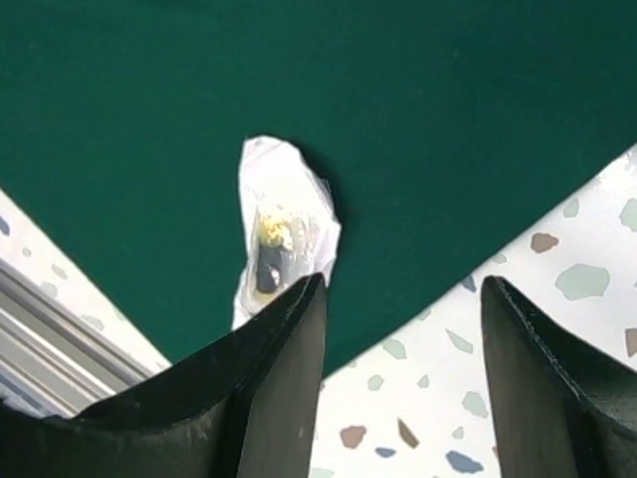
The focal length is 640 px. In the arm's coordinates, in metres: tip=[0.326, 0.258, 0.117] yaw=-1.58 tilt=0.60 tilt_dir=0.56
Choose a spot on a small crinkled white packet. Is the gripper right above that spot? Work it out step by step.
Small crinkled white packet: at (290, 224)
Spot straight below the gripper: (500, 166)
Offset right in the image ~ -0.091 m
Offset up in the image ~ -0.035 m
Image right, in the arm's axes = (cos(yaw), sin(yaw)) = (cos(-1.58), sin(-1.58)) = (-0.009, -1.000)
Image up, in the arm's axes = (-sin(yaw), cos(yaw)) = (1.000, -0.009)
Move = offset right * image right + offset up * image up = -0.091 * (-0.009, -1.000) + (-0.035) * (1.000, -0.009) = (-0.034, 0.091) m
New position = tip + move = (0.326, 0.258) + (-0.034, 0.091) = (0.292, 0.349) m
Length of the move = sqrt((-0.034)**2 + 0.091**2) = 0.097 m
Lined up (within 0.02 m)? 0.097 >= 0.02, so no
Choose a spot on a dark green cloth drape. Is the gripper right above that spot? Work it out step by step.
Dark green cloth drape: at (462, 7)
Spot straight below the gripper: (500, 166)
Offset right in the image ~ -0.016 m
Offset up in the image ~ 0.058 m
Image right, in the arm's axes = (cos(yaw), sin(yaw)) = (cos(-1.58), sin(-1.58)) = (-0.009, -1.000)
Image up, in the arm's axes = (-sin(yaw), cos(yaw)) = (1.000, -0.009)
Move = offset right * image right + offset up * image up = -0.016 * (-0.009, -1.000) + 0.058 * (1.000, -0.009) = (0.058, 0.015) m
New position = tip + move = (0.326, 0.258) + (0.058, 0.015) = (0.384, 0.273) m
Length of the move = sqrt(0.058**2 + 0.015**2) = 0.060 m
Lined up (within 0.02 m)? 0.060 >= 0.02, so no
